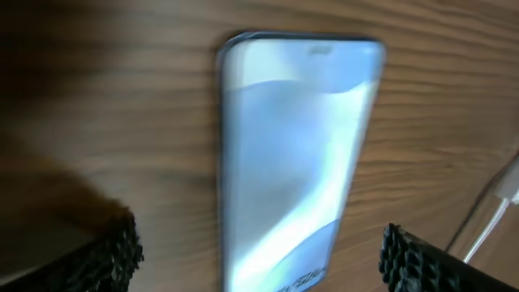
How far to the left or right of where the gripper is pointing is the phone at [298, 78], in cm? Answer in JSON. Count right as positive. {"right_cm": 1.5}
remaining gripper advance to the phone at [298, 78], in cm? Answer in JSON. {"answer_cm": 3.0}
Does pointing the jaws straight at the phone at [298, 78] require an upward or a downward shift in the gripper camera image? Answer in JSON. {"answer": "up"}
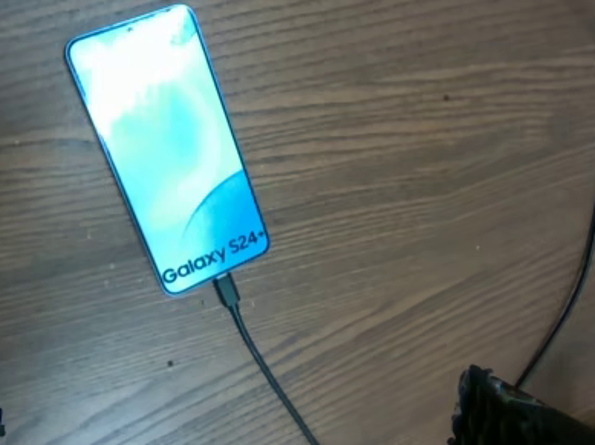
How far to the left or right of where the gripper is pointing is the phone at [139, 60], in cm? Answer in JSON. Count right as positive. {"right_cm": -4.8}
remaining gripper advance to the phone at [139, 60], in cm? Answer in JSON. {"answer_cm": 21.6}
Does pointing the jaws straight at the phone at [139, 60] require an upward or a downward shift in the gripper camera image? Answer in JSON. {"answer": "up"}
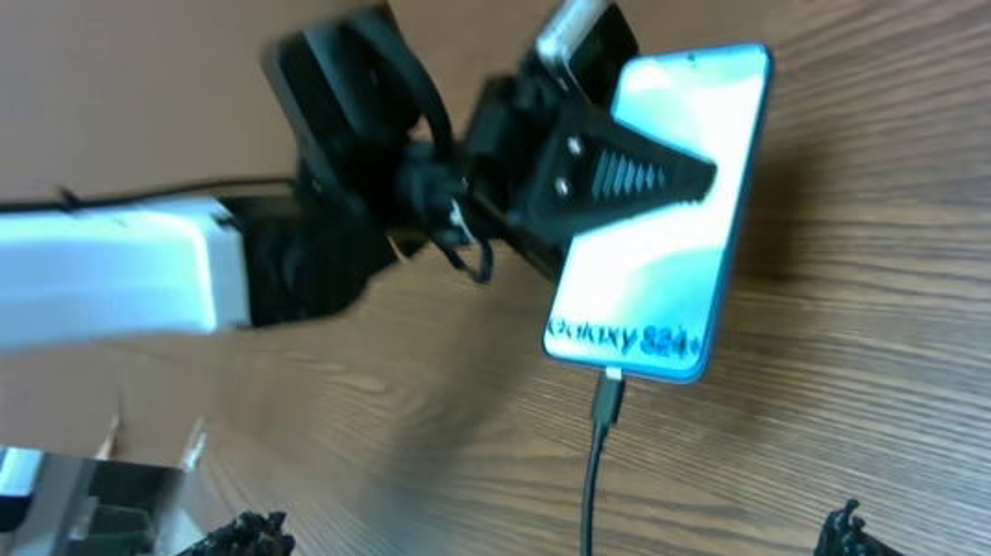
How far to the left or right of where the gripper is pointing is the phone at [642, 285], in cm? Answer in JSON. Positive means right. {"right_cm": 3.5}
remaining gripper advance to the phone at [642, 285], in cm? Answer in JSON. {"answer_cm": 16.4}
